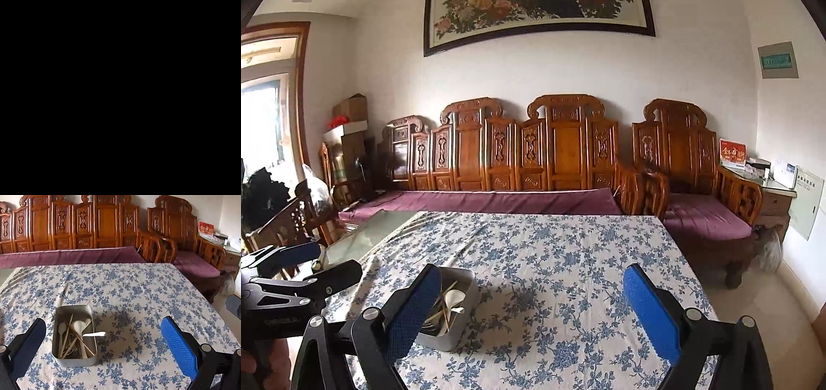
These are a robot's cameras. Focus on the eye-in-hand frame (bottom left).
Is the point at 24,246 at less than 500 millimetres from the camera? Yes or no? No.
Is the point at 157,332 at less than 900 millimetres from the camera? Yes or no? Yes.
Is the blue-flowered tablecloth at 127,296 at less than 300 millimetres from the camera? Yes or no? No.
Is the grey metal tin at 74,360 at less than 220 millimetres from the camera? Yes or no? No.
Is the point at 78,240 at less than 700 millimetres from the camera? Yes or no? No.
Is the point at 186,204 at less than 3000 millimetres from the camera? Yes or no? Yes.
